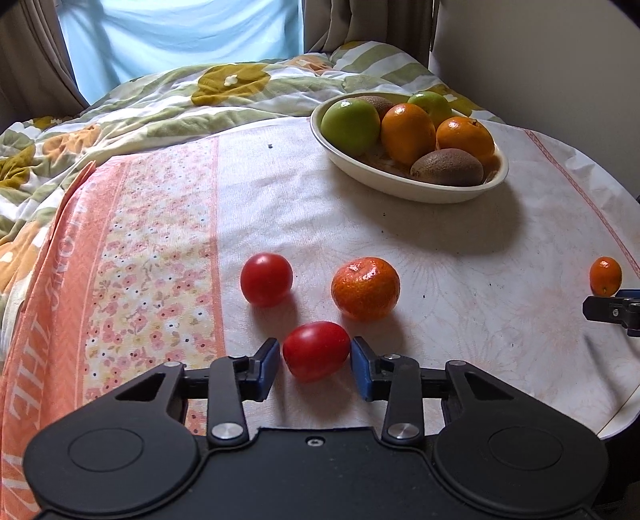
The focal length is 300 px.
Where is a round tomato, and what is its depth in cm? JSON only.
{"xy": [266, 279], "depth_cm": 17.2}
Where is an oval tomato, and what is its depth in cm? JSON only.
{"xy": [317, 351], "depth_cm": 14.2}
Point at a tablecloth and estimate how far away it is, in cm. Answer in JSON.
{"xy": [440, 248], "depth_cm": 21.4}
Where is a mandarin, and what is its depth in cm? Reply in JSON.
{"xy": [365, 289], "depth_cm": 16.0}
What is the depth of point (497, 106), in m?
0.863
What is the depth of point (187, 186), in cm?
25.8
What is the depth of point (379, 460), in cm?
5.1
